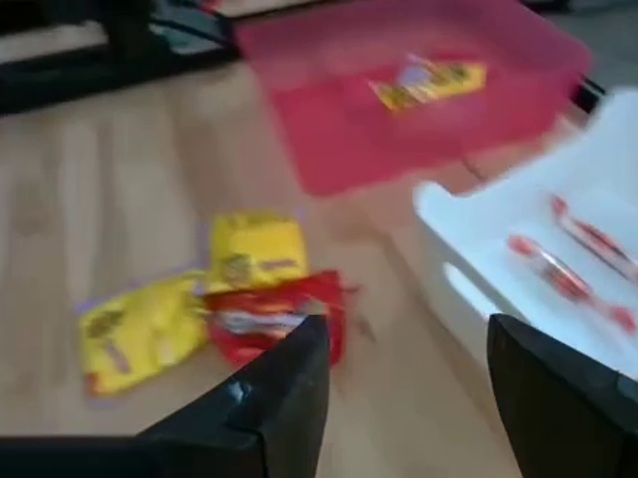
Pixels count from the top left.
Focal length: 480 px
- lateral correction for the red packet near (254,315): left
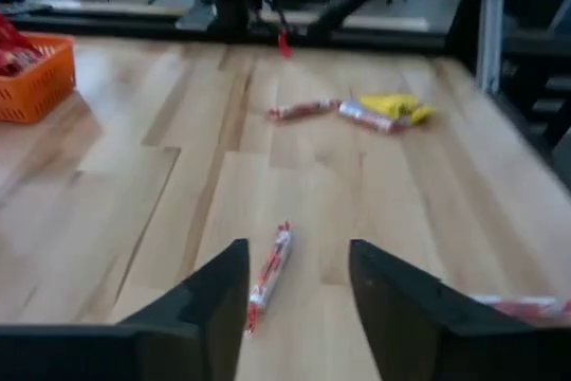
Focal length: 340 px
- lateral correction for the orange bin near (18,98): left
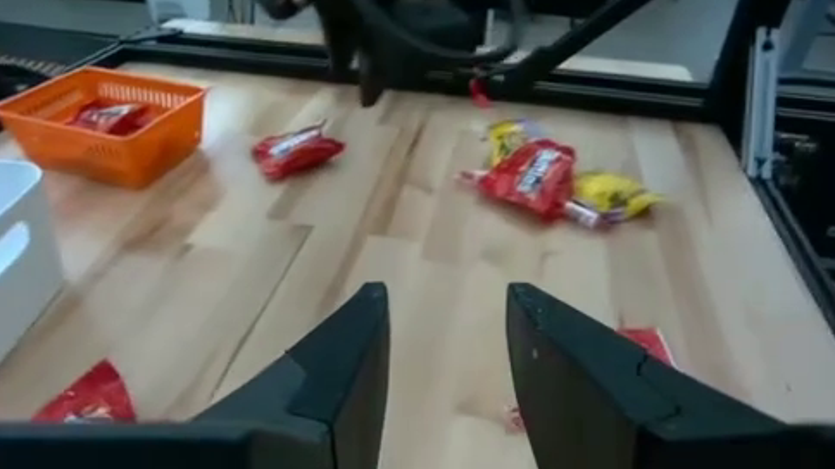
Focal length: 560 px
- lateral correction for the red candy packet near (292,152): left
